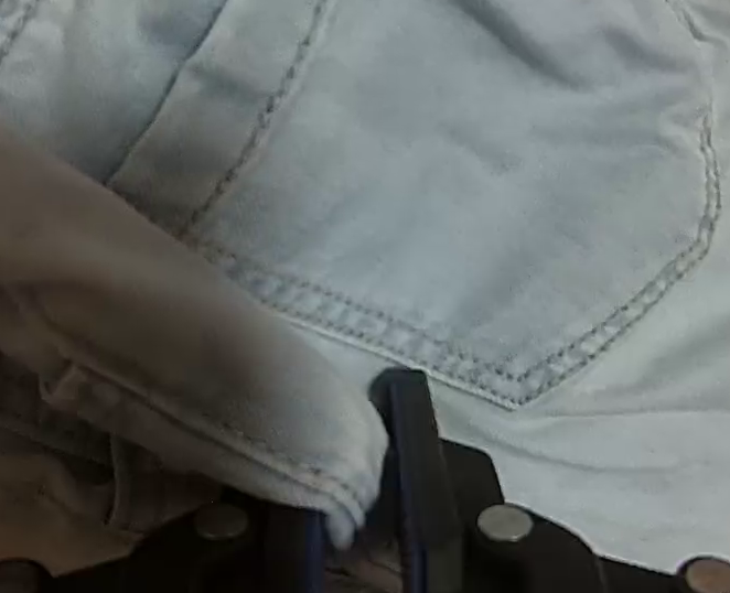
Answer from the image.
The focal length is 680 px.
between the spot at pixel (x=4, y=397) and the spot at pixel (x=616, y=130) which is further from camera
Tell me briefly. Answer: The spot at pixel (x=616, y=130) is the more distant one.
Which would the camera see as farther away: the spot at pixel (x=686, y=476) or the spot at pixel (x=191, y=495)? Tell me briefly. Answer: The spot at pixel (x=686, y=476) is the more distant one.
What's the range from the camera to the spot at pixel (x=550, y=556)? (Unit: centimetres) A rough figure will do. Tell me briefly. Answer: About 7 centimetres from the camera.
